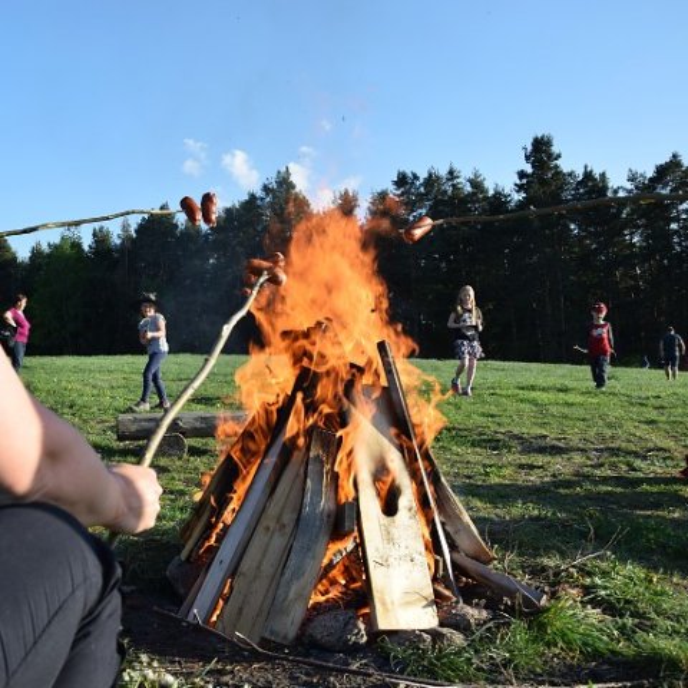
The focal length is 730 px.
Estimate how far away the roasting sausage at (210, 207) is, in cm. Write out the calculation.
Edge pixels: (209, 191), (209, 226)
Real size ≈ 10.1 cm
Size in the image = 226 - 191 = 35 px
Distance = focal length · real size / size in the image = 730 · 10.1 / 35 = 210.7 cm
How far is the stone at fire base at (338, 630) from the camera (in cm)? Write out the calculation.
Edge pixels: (302, 633), (367, 633)
Real size ≈ 30.6 cm
Size in the image = 367 - 302 = 65 px
Distance = focal length · real size / size in the image = 730 · 30.6 / 65 = 343.7 cm
